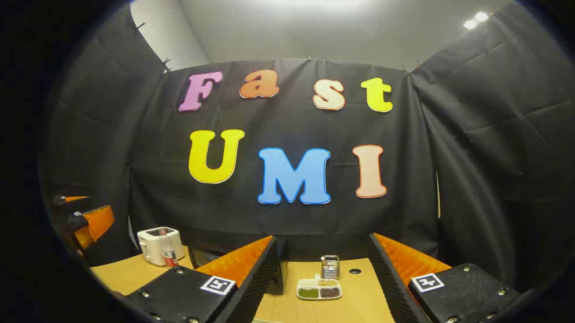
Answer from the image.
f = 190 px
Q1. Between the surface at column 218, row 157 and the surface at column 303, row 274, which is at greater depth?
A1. That's the surface at column 218, row 157.

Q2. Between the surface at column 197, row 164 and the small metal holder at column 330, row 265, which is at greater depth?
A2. That's the surface at column 197, row 164.

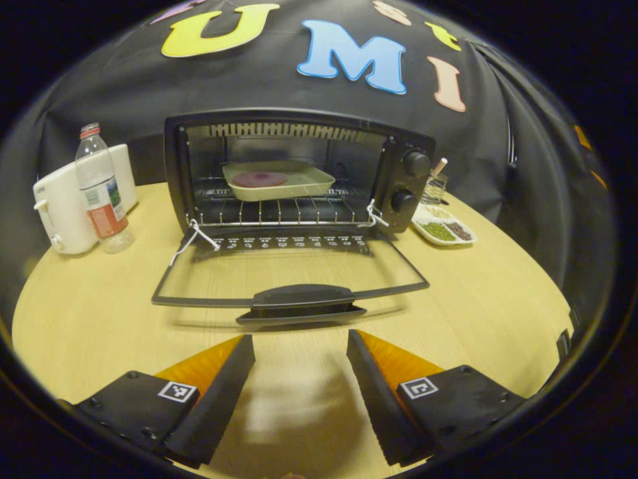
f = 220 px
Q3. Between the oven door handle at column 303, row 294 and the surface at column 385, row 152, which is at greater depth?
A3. That's the surface at column 385, row 152.

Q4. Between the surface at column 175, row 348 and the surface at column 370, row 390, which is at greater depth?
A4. That's the surface at column 175, row 348.

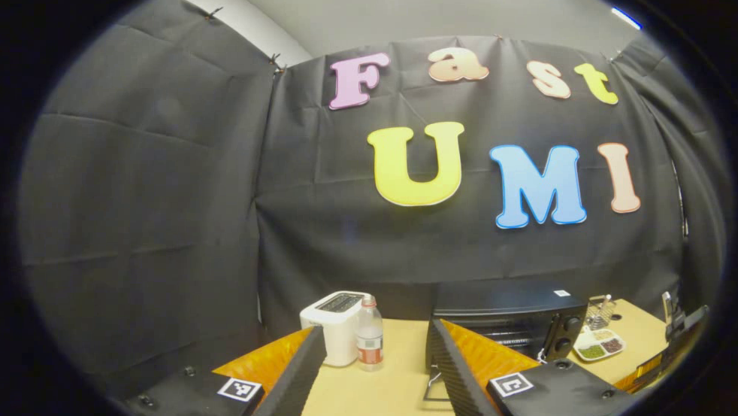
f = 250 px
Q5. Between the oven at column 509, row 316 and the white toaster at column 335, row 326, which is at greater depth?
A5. That's the white toaster.

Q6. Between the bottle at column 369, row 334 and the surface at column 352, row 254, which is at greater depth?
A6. That's the surface at column 352, row 254.

